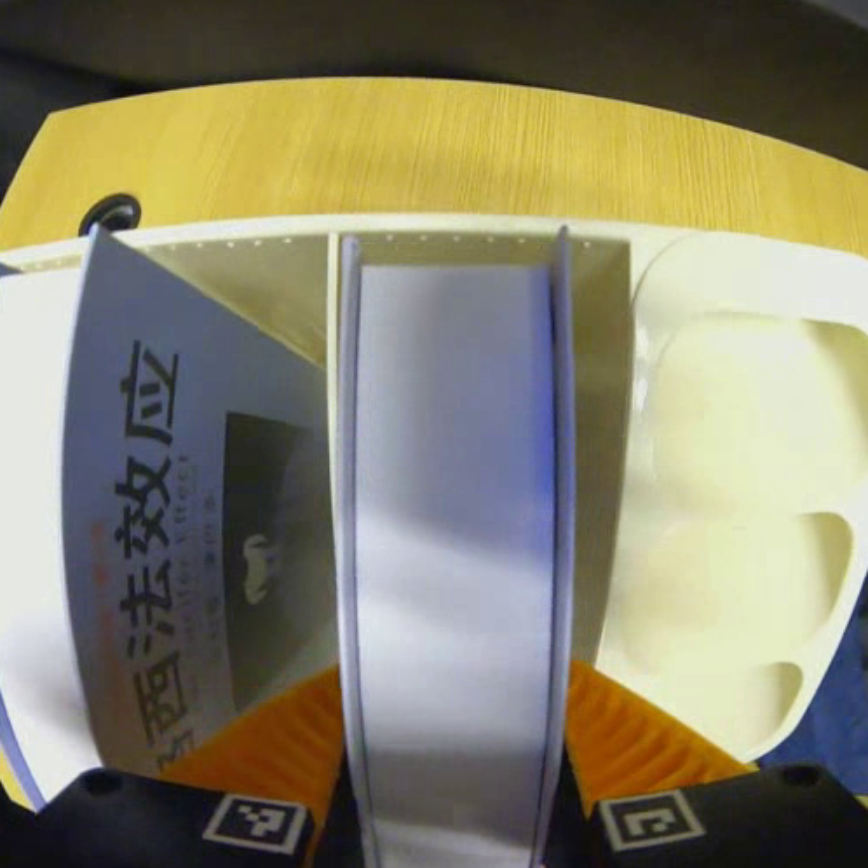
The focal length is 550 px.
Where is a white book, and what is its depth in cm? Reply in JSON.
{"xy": [448, 356], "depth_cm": 9.3}
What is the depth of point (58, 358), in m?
0.078
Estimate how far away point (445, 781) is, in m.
0.087
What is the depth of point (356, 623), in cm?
9.0
